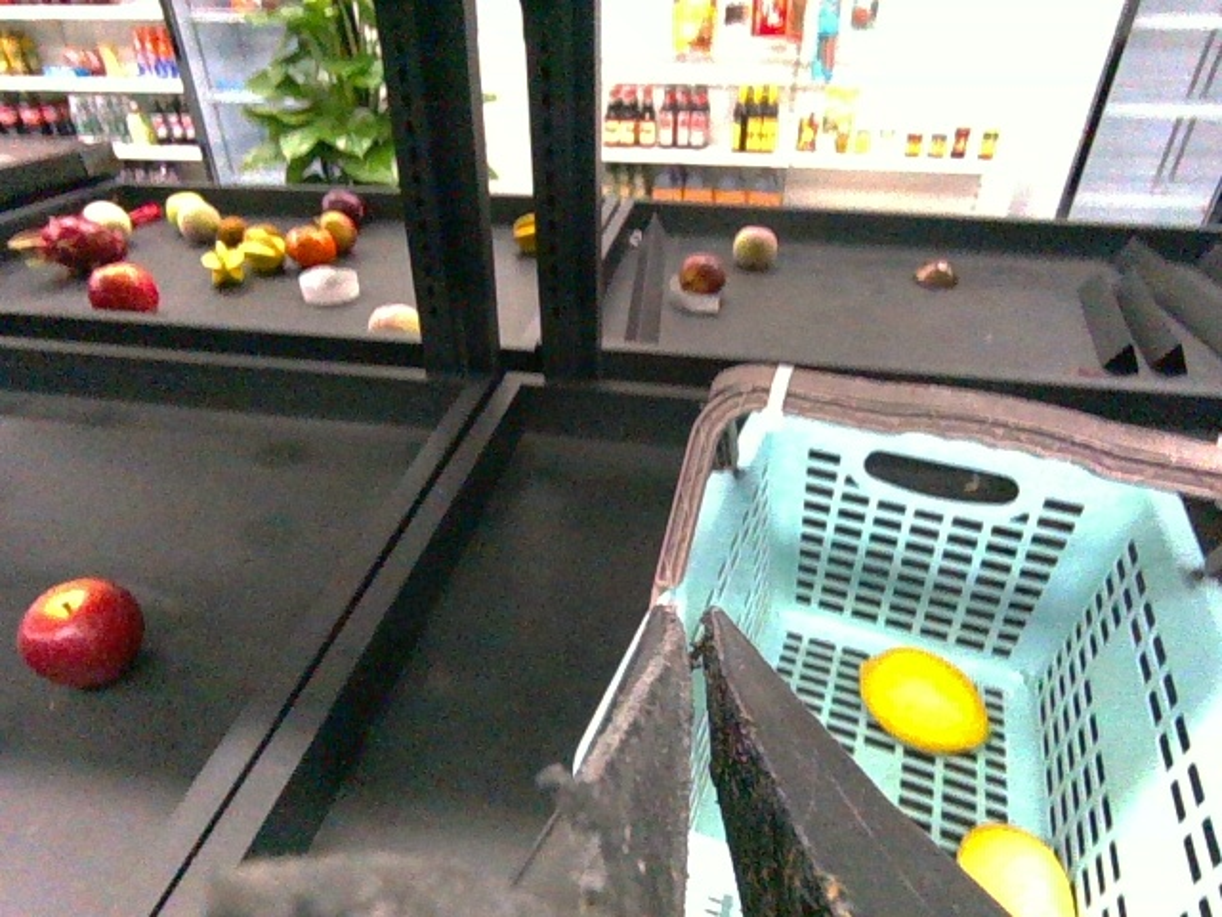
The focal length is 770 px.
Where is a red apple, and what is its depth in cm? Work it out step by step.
Pixel: (83, 633)
Edge pixels: (81, 577), (81, 688)
Size in the image = 688 - 577 = 111 px
True size ≈ 8.6 cm
Distance from the camera = focal length · true size / size in the image = 770 · 8.6 / 111 = 59.7 cm
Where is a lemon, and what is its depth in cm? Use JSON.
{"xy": [927, 702], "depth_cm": 52.9}
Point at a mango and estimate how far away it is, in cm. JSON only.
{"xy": [1016, 870], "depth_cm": 41.7}
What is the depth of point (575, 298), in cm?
87.0
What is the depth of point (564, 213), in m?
0.82
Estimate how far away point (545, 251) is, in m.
0.84
